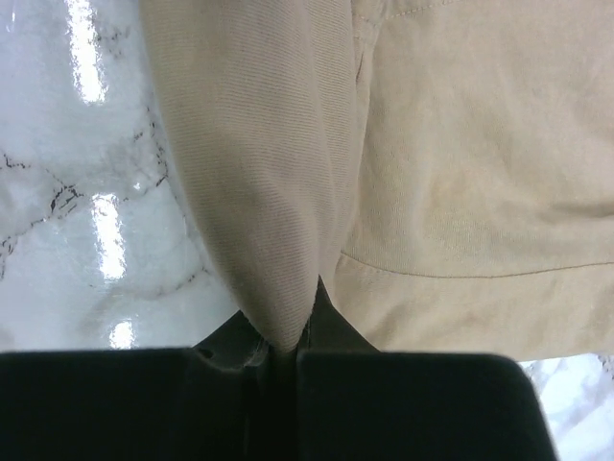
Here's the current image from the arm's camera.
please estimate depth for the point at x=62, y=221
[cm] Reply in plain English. Seen from the camera, the point at x=62, y=221 lies at a depth of 14.3 centimetres.
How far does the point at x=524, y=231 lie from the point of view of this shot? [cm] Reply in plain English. The estimated depth of the point at x=524, y=231 from the camera is 18.4 centimetres.
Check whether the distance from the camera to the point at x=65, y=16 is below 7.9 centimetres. no
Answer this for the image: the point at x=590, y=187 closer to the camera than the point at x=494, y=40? no
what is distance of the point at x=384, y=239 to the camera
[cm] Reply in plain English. The point at x=384, y=239 sits 16.8 centimetres from the camera.
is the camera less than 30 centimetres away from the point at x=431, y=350 yes
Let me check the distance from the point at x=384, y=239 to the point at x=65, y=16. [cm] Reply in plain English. The vector from the point at x=384, y=239 to the point at x=65, y=16 has a length of 14.7 centimetres.
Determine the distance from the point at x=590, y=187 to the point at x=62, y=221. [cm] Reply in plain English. As the crow flies, the point at x=590, y=187 to the point at x=62, y=221 is 24.1 centimetres.
